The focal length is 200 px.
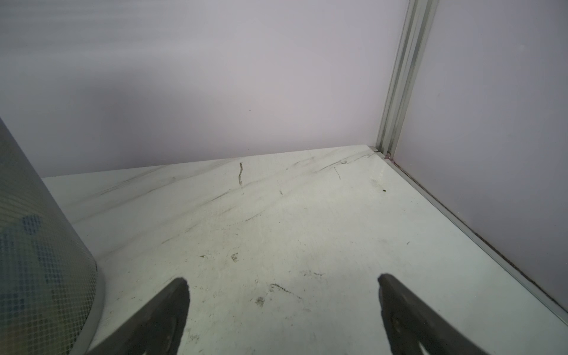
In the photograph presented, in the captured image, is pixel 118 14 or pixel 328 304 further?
pixel 118 14

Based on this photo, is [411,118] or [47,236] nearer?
[47,236]

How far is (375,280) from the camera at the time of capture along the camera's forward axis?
0.665 feet

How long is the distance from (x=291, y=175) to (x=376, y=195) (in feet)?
0.460

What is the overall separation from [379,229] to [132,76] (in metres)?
0.440

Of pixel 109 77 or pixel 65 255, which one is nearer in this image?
pixel 65 255

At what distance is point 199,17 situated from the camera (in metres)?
0.309

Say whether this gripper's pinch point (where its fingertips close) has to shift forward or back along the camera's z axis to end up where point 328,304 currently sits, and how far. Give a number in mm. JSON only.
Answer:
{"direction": "forward", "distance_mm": 92}

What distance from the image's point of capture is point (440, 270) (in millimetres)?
210

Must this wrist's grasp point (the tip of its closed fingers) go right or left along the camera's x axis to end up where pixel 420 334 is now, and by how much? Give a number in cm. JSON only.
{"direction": "right", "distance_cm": 4.7}

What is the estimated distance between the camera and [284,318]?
0.177 meters

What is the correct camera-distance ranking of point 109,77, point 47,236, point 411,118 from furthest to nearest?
point 411,118 > point 109,77 > point 47,236

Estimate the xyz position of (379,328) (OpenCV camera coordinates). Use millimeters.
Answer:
(85, 125, 170)

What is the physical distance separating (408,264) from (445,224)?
9.2 cm

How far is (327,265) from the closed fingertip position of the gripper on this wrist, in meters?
0.141

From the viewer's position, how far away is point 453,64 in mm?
308

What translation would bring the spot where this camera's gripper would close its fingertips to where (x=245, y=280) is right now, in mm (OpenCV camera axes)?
(-35, 55, 111)

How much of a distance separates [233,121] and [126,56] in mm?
190

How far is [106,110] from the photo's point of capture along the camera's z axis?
0.353 metres

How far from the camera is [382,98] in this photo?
42.3 centimetres

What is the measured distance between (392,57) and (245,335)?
18.41 inches

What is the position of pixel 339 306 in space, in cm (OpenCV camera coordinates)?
(5.5, 11.6, 18.4)

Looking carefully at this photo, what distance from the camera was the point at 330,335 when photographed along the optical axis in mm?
166

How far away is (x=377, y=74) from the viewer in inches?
15.57

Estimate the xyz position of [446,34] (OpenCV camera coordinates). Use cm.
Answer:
(26.2, -20.2, 31.3)

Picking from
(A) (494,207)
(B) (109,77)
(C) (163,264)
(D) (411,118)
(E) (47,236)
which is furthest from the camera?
(D) (411,118)

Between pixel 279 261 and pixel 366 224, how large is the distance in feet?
0.406
